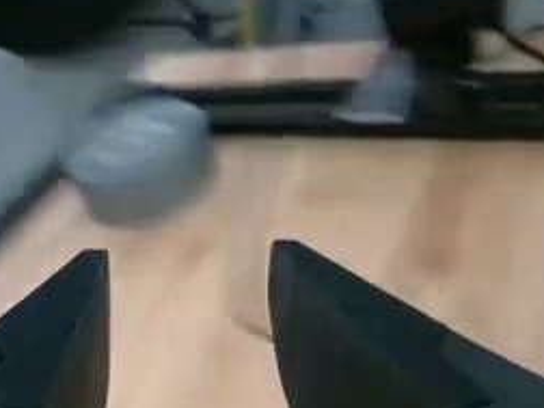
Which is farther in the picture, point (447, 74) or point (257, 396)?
point (447, 74)

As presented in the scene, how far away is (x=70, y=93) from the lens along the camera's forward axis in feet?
9.37

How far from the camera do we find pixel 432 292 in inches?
19.66

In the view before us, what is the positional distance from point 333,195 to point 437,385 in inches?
21.34

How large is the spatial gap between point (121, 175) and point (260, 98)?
0.19 m

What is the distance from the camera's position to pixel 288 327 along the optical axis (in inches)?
4.07

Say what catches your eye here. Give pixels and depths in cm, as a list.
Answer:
- tape roll (139, 158): 64.2 cm

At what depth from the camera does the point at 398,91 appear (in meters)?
0.67

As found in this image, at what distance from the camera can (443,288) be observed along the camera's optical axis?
19.71 inches

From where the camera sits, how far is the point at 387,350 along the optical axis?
7.6 centimetres

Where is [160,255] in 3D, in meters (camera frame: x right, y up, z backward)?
(-0.097, -0.044, -0.597)

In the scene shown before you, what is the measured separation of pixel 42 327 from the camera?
7.3cm

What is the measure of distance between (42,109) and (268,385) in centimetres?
259.3

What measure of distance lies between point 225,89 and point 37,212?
24.4cm

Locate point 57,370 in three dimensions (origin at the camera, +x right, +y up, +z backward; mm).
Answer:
(-20, -16, -64)

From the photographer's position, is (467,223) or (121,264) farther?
(121,264)

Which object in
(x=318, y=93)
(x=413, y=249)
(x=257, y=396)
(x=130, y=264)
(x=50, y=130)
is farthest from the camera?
(x=50, y=130)

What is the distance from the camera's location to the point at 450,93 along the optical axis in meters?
0.62
